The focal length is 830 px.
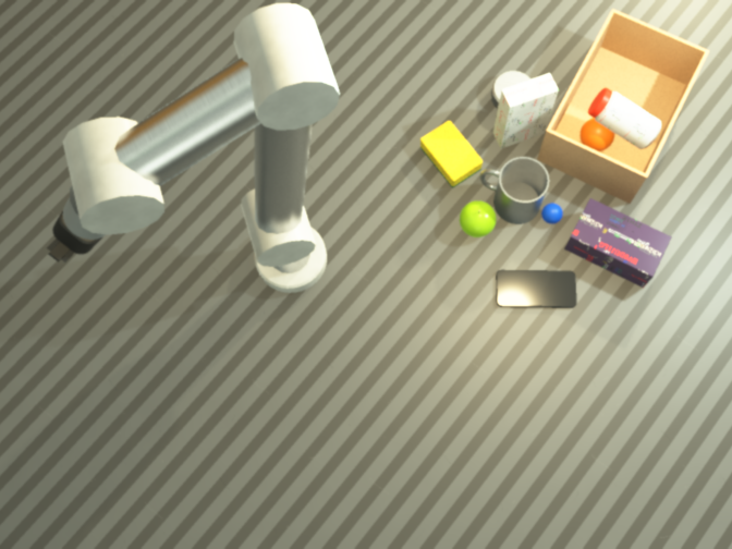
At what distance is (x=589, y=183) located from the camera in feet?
5.236

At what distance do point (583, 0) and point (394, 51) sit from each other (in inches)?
16.45

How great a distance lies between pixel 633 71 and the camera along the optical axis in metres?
1.673

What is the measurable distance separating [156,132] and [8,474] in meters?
0.805

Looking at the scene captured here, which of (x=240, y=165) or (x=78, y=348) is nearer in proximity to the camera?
(x=78, y=348)

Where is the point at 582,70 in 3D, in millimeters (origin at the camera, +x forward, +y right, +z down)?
(1546, 408, -385)

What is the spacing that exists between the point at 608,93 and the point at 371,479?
0.823 meters

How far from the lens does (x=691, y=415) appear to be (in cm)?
145.1

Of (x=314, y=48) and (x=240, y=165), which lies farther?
(x=240, y=165)

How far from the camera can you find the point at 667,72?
165.4 centimetres

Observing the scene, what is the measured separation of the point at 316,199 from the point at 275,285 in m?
0.200

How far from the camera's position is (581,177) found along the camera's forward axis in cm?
159.2

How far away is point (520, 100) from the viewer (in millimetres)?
1482

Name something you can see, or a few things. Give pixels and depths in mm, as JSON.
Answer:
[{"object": "sponge", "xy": [451, 154], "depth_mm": 1596}, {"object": "jar", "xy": [624, 119], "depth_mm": 1513}, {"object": "phone", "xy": [536, 289], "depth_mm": 1530}, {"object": "box", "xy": [524, 110], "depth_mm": 1513}]

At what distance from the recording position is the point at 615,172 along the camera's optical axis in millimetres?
1511

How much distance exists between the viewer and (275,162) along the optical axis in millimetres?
1138

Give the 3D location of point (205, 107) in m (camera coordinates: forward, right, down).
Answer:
(0.980, -0.188, -0.196)

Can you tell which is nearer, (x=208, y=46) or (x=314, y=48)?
(x=314, y=48)
